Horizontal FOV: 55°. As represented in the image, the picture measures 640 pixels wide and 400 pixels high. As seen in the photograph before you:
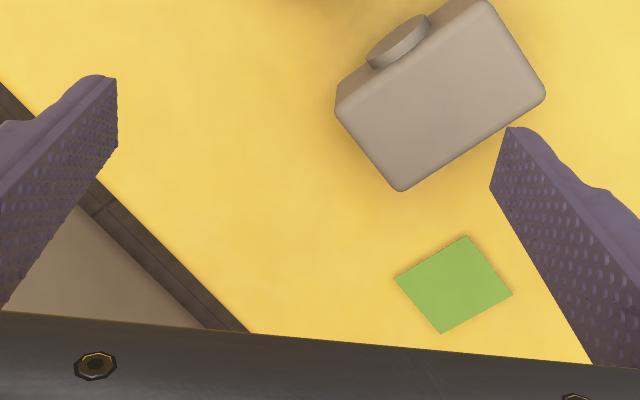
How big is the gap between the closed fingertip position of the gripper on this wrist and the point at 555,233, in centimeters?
8.5

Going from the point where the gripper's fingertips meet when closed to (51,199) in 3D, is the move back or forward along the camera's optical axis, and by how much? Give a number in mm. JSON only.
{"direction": "back", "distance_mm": 57}

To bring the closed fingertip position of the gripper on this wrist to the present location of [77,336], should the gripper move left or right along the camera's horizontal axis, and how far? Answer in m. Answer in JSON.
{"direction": "left", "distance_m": 0.027}

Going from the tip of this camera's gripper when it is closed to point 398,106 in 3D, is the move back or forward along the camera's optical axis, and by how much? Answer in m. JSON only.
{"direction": "forward", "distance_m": 0.091}

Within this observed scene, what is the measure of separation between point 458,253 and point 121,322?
0.358m

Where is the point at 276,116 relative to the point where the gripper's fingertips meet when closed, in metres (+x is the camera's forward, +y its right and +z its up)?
(0.175, -0.025, 0.030)

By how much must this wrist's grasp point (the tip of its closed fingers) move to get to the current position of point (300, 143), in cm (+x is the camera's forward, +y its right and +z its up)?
(18.3, -1.0, 1.4)

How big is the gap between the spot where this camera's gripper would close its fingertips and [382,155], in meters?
0.108

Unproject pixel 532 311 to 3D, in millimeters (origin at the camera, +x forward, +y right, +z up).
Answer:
(436, 152, -80)

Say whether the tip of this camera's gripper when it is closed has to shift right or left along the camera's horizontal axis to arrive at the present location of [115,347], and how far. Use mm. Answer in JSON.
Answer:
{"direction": "left", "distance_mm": 22}

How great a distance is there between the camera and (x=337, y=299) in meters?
0.441

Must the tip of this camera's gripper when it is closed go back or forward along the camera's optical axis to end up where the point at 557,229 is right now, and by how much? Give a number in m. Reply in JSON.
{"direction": "back", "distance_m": 0.045}

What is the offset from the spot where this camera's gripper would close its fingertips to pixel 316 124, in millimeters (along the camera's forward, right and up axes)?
(176, 1, 25)

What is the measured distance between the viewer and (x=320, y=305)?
44.4 cm

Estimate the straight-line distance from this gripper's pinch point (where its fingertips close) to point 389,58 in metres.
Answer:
0.104

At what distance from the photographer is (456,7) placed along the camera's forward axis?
11.59 inches

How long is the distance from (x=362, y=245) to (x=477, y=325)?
10.7cm

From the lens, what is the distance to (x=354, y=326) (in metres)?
0.451

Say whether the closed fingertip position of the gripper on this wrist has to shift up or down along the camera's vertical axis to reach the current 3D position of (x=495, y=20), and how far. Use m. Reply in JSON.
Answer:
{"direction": "up", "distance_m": 0.060}

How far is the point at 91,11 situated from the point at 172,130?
84 mm
